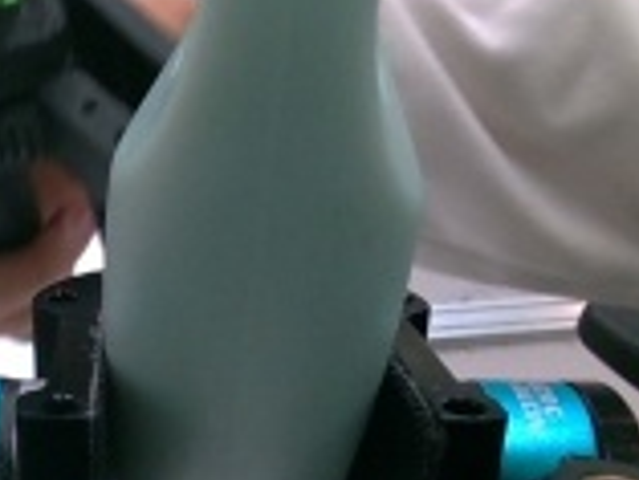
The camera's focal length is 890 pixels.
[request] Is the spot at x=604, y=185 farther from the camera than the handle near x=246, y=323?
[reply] Yes
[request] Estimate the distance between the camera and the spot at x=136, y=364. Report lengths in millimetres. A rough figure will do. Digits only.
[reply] 83
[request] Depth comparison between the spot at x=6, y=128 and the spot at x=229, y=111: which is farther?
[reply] spot at x=6, y=128
